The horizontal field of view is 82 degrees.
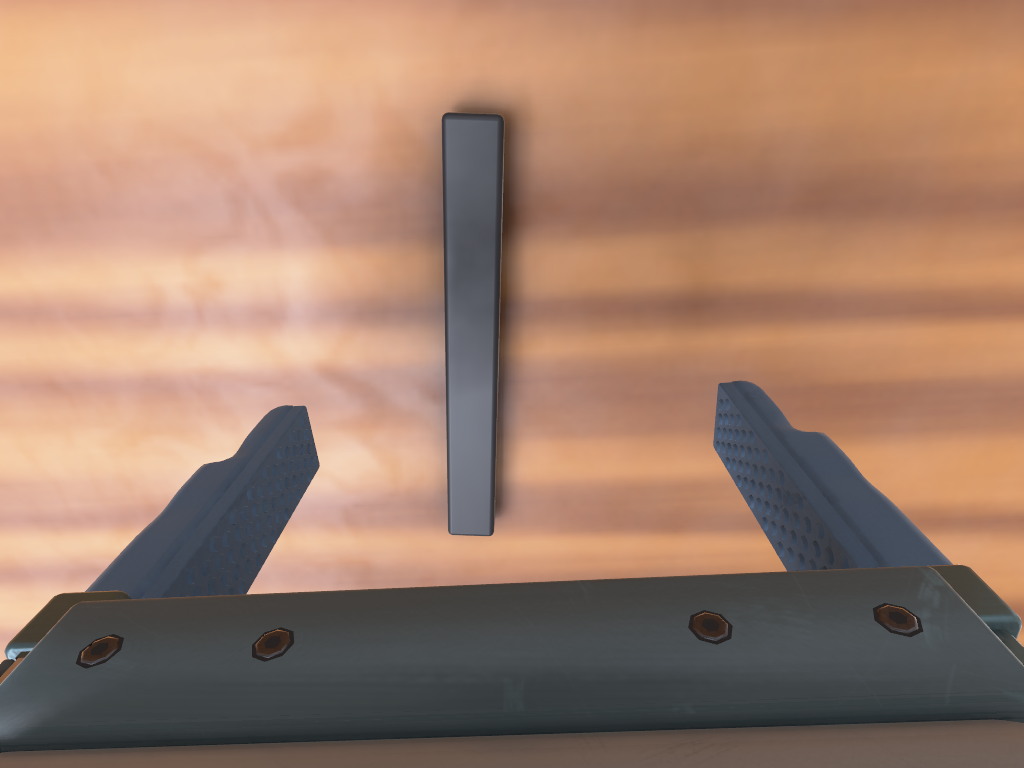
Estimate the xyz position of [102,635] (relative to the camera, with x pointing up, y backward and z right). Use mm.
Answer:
(-31, -72, -50)

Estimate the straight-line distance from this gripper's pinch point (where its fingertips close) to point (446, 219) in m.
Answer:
0.067

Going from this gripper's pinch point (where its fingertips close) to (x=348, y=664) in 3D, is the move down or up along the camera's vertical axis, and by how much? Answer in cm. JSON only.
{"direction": "down", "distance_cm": 2.0}

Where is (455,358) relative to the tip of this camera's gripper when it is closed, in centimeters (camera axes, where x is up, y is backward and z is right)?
(2.0, -3.4, -1.9)

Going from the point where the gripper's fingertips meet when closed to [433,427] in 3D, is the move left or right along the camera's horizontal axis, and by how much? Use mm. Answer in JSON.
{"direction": "left", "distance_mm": 30}

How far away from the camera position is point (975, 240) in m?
0.191

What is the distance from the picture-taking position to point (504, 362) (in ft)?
0.693

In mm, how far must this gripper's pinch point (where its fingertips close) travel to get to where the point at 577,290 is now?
61

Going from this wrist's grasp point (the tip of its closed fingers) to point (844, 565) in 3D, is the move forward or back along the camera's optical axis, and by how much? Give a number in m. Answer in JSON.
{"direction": "back", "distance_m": 0.068}

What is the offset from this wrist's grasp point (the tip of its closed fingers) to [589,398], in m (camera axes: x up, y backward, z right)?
(0.006, -0.053, 0.029)

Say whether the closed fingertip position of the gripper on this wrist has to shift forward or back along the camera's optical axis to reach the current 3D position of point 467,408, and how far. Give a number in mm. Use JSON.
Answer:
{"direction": "forward", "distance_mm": 42}

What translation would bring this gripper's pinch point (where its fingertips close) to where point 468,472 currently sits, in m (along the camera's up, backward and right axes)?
(-0.021, -0.053, -0.016)

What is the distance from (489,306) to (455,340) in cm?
1.6

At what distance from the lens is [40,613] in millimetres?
89

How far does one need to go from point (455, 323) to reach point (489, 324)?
11mm

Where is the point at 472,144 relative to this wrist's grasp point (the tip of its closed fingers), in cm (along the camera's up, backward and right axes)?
(8.1, -0.7, -1.1)

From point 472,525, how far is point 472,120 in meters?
0.142

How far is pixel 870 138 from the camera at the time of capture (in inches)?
7.06

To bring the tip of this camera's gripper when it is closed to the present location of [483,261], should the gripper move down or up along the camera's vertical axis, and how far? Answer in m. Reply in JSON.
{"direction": "up", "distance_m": 0.050}

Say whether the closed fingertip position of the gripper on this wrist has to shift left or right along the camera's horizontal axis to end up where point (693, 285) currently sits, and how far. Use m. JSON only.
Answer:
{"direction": "right", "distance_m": 0.061}
